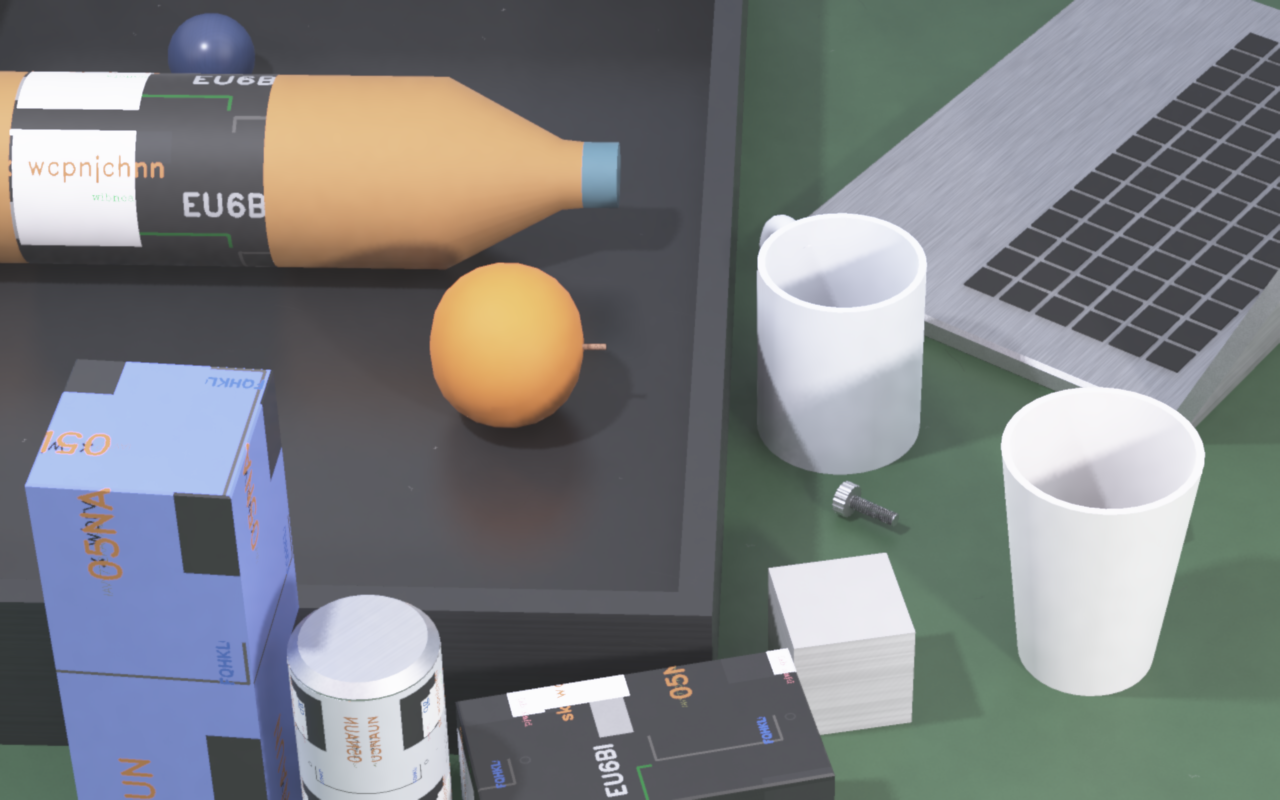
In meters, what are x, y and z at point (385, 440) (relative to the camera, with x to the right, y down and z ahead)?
(-0.110, 0.018, 1.454)

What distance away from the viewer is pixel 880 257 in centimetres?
144.1

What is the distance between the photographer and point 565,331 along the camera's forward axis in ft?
4.68

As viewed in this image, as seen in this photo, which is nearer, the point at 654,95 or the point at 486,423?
the point at 486,423

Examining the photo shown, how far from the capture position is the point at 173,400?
1160mm

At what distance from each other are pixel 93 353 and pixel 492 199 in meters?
0.19

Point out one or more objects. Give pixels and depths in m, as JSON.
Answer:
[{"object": "ball", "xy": [211, 47], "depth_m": 1.640}, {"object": "box", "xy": [169, 581], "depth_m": 1.145}]

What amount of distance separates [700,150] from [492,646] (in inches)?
16.74

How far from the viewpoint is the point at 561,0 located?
5.701ft

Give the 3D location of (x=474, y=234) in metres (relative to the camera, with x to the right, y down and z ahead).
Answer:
(-0.075, -0.075, 1.515)

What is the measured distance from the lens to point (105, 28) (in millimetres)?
1724

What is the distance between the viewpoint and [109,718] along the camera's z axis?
1.19m

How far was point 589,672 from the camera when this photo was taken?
127.5 cm

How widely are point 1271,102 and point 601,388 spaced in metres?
0.38

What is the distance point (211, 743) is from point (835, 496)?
1.076 ft

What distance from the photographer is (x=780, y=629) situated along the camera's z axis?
1.31m

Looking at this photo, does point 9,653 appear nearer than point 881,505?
Yes

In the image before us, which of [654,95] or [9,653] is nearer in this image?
[9,653]
